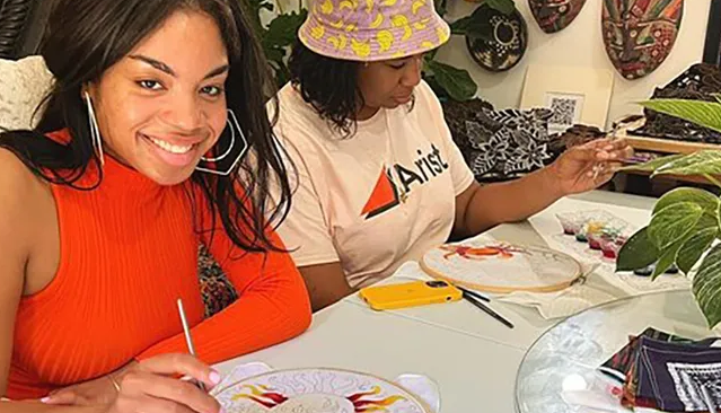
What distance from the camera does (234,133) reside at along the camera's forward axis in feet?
4.12

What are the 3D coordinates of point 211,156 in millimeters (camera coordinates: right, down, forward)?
(-224, -76, 1294)

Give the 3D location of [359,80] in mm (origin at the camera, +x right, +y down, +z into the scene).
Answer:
(-3, -256, 1771)

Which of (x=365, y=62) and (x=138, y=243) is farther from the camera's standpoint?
(x=365, y=62)

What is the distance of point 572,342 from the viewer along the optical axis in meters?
1.22

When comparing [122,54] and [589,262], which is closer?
[122,54]

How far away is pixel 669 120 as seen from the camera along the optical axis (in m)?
2.55

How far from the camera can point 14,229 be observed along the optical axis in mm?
1028

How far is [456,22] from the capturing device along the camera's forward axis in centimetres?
316

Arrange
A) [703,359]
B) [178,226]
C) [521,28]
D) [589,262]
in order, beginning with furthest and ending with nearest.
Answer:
[521,28], [589,262], [178,226], [703,359]

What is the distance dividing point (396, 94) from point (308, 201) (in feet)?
0.96

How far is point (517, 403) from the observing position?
1.07m

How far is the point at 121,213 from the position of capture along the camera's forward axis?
46.1 inches

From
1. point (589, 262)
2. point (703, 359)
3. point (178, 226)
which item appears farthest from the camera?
point (589, 262)

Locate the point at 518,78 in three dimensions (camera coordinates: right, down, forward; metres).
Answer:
(0.57, -0.46, 3.15)

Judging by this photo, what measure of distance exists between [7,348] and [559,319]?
803mm

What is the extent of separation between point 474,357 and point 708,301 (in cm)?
33

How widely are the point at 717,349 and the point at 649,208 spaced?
2.93ft

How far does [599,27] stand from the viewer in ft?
9.62

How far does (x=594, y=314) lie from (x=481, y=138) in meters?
1.45

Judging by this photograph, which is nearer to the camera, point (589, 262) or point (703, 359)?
point (703, 359)

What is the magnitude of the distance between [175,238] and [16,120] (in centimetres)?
131

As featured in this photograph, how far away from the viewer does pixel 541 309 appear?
1.37 meters
